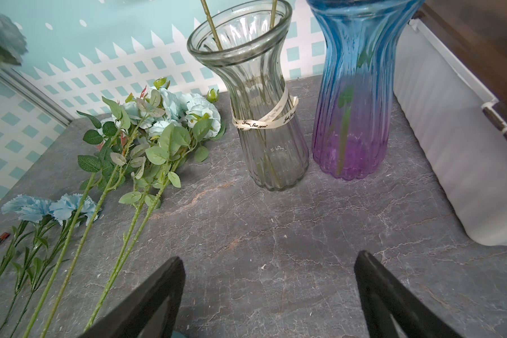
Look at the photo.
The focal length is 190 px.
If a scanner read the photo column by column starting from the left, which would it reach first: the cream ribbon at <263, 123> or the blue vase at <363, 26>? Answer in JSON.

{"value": "the cream ribbon"}

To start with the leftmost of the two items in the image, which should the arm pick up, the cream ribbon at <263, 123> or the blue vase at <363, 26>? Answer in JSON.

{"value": "the cream ribbon"}

